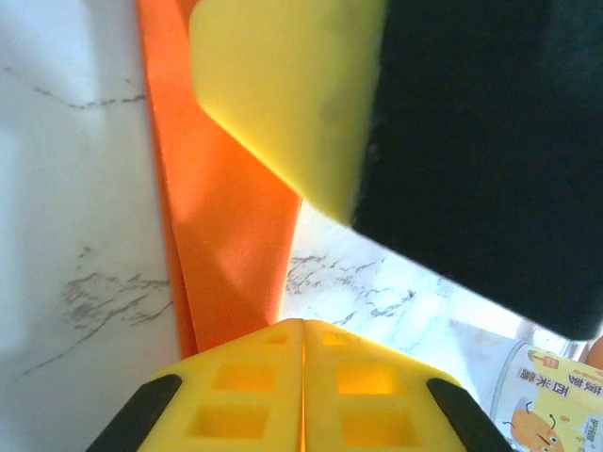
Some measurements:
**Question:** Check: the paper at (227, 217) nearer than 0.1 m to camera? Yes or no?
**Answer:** Yes

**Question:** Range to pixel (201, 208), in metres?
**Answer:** It's about 0.079 m away.

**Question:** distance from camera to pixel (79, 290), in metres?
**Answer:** 0.066 m from the camera.

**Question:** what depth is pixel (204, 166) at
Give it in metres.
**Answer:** Somewhere near 0.077 m.

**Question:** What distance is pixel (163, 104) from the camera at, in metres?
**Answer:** Approximately 0.070 m.

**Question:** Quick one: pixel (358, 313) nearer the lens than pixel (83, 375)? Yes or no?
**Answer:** No

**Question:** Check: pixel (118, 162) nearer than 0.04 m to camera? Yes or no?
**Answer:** No

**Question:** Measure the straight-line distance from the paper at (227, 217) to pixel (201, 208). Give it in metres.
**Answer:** Roughly 0.007 m in a straight line.

